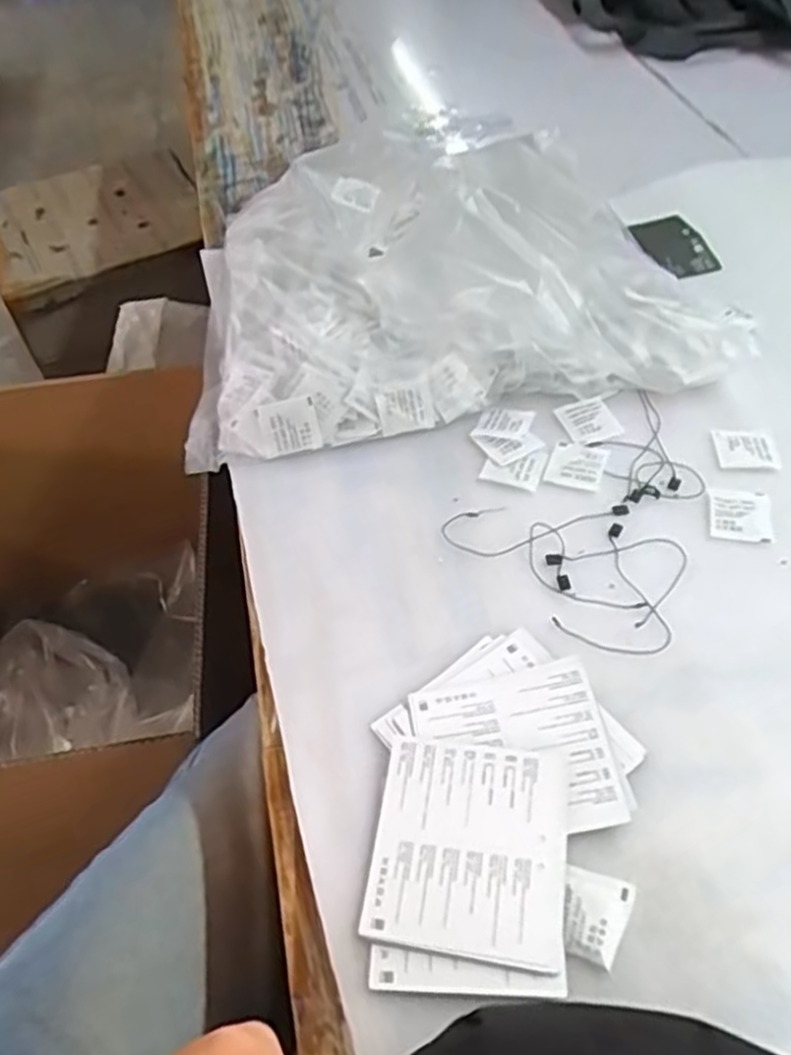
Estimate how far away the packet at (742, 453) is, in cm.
56.8
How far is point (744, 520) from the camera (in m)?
0.528
